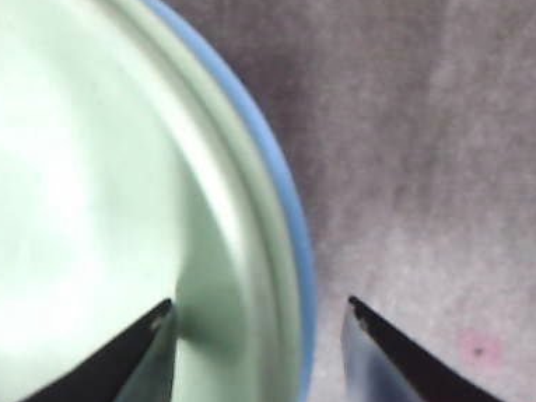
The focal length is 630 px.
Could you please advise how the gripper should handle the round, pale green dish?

Please grip it gently by the rim and keep it level while lifting.

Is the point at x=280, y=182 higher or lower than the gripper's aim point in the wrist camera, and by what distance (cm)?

up by 3.4 cm

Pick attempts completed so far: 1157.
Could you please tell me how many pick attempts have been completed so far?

1157 pick attempts.

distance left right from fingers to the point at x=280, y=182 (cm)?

right by 0.3 cm

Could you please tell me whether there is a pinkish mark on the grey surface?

Yes, there is a pinkish mark on the grey surface.

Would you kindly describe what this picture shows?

It is a blurry close-up of a round, pale green dish with a blue outer edge on a mottled grey surface, with dark gripper fingertips at the bottom and a small pinkish mark nearby.

